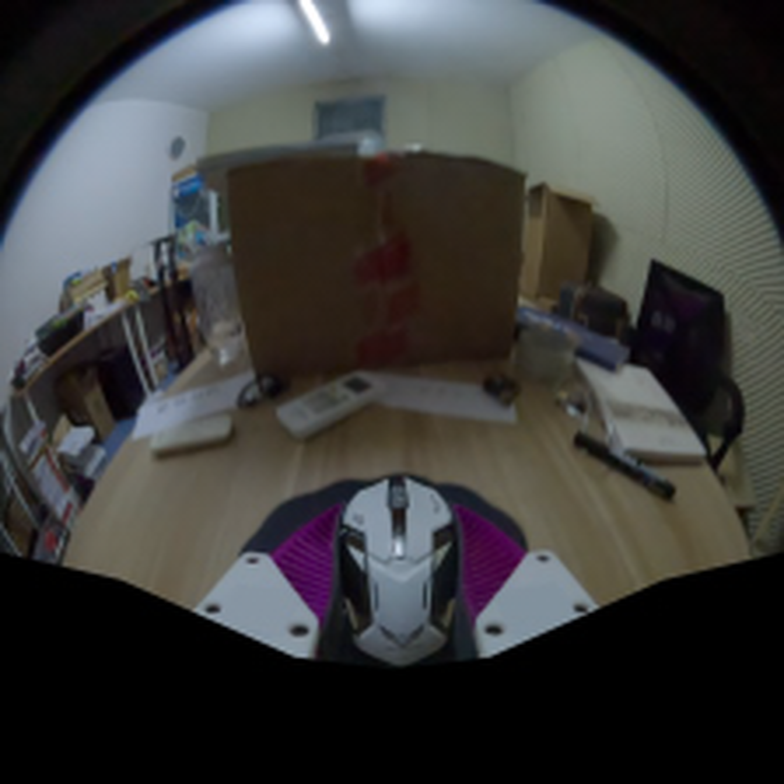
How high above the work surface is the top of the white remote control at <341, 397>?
approx. 1.7 centimeters
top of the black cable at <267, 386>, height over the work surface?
approx. 1.5 centimeters
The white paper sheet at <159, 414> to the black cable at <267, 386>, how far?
approx. 18.8 centimeters
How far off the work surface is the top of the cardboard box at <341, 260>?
approx. 29.6 centimeters
